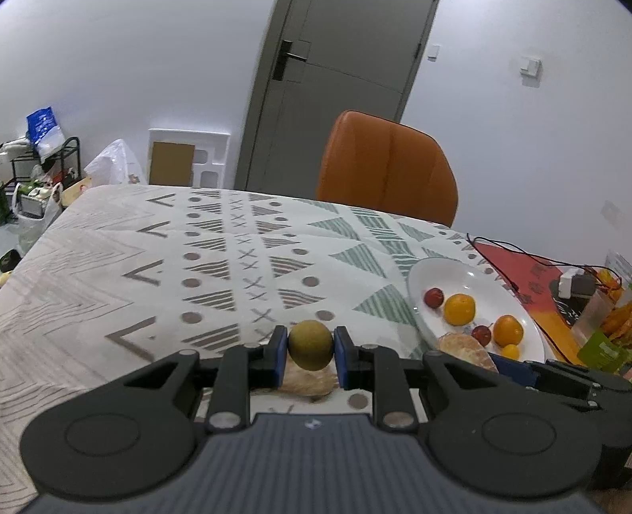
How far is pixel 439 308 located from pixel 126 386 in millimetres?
344

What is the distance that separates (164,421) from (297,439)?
3.0cm

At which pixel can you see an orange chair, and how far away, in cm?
(387,168), 80.4 cm

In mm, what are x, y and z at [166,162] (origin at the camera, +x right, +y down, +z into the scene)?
(-811, -519, 1414)

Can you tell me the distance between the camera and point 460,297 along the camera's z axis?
31.5 cm

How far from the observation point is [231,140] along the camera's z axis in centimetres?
150.6

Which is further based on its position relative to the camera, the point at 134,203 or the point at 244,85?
the point at 244,85

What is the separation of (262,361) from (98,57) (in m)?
1.83

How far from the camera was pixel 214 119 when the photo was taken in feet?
4.64

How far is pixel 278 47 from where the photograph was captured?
125.7cm

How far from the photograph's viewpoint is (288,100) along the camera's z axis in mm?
1449

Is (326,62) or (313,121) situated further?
(313,121)

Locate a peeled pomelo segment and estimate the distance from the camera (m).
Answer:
(307,383), 0.209 m

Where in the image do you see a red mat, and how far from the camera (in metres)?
[514,268], 0.559 metres

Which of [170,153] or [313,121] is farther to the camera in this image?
[313,121]

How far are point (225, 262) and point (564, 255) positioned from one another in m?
0.98

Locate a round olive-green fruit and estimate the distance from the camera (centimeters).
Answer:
(311,345), 13.1 centimeters

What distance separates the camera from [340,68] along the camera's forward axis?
139.2 centimetres

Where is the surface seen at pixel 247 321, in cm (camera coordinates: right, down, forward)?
(-5.9, 5.6, 24.5)

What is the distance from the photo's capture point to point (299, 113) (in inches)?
59.38

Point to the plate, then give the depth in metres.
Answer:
(434, 271), 0.364 metres

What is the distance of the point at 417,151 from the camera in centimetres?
80.6
